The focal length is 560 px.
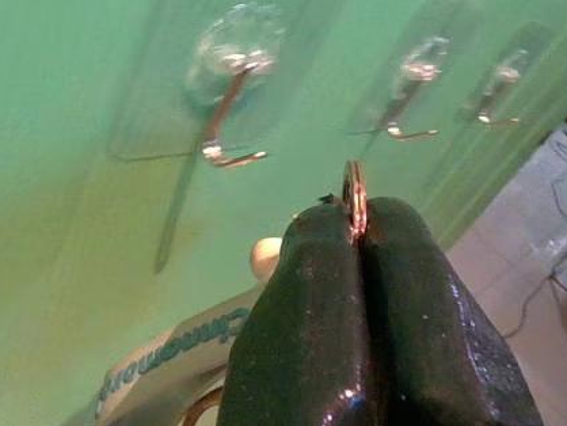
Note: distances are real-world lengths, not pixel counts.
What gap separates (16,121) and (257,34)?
0.180ft

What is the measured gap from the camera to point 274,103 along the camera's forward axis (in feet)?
0.49

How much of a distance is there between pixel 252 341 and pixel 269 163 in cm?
11.0

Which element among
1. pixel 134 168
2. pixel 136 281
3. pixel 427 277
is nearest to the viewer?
pixel 427 277

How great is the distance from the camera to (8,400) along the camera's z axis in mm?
168

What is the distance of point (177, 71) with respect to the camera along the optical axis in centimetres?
11.9

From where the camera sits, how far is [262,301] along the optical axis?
0.232ft

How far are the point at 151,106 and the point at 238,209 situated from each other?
0.06 metres

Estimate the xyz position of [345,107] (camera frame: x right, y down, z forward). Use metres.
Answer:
(0.020, -0.035, 0.181)

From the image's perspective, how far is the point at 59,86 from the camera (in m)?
0.10

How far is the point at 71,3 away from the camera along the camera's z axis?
0.305ft

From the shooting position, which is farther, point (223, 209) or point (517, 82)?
point (517, 82)

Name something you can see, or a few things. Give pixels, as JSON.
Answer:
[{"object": "key ring", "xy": [356, 200]}]

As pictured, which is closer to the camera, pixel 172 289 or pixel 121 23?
pixel 121 23

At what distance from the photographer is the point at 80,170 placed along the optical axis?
4.79 inches

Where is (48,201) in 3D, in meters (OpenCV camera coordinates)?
(-0.051, -0.003, 0.123)

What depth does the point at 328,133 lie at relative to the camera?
0.615 feet
